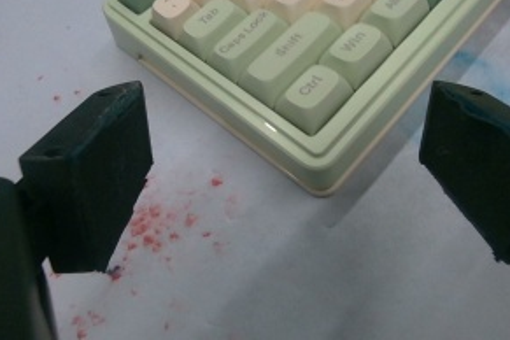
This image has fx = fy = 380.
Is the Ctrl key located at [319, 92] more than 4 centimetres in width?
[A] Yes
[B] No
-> B
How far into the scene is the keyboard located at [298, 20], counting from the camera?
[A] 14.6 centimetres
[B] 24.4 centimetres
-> A
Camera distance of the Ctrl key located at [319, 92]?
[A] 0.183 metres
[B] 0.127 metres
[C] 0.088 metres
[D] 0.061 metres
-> B
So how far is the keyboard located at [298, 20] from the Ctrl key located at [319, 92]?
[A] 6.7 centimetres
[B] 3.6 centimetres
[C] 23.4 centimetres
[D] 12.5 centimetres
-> B
